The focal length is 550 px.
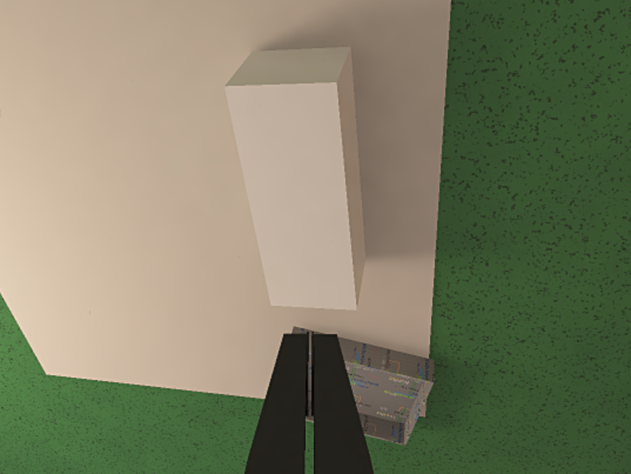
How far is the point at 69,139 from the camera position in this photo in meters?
0.401

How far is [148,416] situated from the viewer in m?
0.617

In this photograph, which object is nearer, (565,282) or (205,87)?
(205,87)

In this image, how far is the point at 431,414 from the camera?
52.1 centimetres

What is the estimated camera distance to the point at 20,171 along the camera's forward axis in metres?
0.429

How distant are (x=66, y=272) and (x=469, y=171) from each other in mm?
356

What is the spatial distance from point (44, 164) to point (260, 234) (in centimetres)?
19.3

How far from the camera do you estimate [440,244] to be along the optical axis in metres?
0.399

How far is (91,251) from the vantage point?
469mm

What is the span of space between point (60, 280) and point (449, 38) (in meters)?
0.391

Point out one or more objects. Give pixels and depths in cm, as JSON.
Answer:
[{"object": "tray", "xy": [382, 392], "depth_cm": 50.7}, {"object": "block", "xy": [302, 173], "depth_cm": 31.8}]

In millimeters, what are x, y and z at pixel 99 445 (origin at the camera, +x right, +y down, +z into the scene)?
(-264, 253, 678)

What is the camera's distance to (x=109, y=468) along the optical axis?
71.0 cm

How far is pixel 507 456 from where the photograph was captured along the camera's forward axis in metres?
0.539

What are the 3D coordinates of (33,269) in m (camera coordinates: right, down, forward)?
(-0.254, 0.029, 0.498)

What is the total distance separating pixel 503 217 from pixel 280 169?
16.1cm
